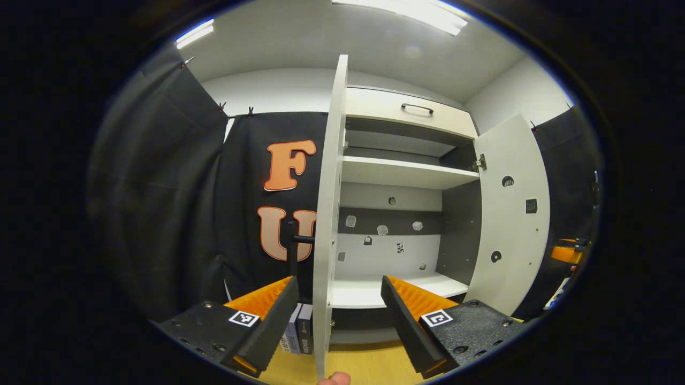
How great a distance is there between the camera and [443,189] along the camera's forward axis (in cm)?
72.8

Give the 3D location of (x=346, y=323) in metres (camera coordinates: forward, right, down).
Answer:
(0.403, 0.016, 0.469)

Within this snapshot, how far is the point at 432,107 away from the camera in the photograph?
0.494 meters

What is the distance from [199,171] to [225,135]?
1.221 ft

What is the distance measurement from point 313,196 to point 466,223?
2.344 ft

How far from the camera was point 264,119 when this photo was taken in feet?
2.999

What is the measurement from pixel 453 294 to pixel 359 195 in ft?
1.984

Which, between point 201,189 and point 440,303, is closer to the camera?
point 440,303

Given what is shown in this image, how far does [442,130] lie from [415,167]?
0.719 feet

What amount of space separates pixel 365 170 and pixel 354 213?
0.285 metres

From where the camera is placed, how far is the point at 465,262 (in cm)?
48.3

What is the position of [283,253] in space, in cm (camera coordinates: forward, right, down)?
(81.6, -30.3, 35.2)

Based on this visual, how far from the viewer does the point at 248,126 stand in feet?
2.925

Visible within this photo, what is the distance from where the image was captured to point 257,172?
0.844 meters

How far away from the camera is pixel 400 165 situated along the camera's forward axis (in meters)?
0.442

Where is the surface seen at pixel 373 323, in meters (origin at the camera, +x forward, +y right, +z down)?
(0.402, 0.105, 0.476)

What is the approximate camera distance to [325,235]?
16.9cm

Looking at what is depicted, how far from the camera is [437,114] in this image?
48.5 cm

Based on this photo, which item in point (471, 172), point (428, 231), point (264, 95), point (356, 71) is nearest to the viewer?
point (471, 172)

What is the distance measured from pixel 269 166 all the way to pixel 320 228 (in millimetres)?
805

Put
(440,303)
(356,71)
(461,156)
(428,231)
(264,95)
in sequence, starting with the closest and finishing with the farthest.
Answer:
(440,303), (461,156), (428,231), (264,95), (356,71)

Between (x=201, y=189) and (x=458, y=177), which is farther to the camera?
(x=201, y=189)

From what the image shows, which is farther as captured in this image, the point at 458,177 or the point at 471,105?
the point at 471,105
